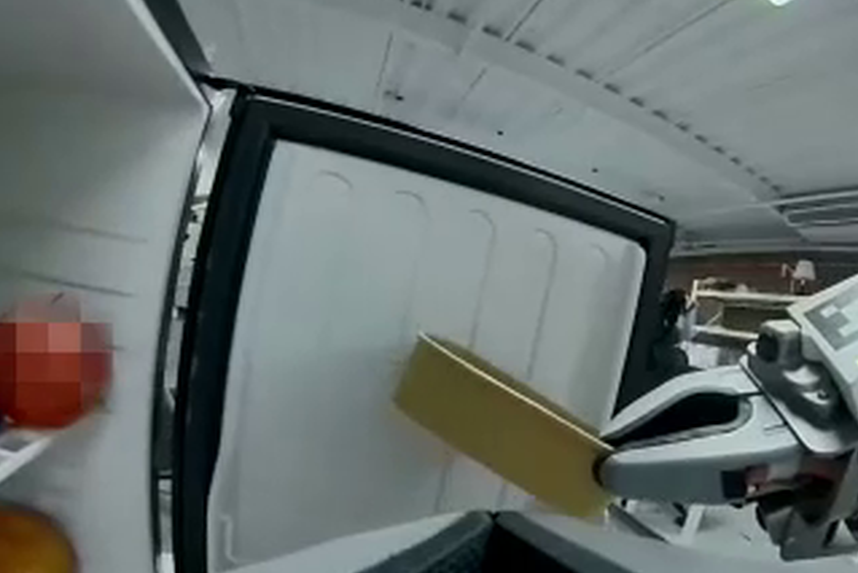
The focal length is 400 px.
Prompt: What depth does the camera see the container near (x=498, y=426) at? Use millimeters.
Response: 218 millimeters

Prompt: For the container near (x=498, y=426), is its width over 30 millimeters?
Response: Yes

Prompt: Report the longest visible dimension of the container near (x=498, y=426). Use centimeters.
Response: 12 centimeters

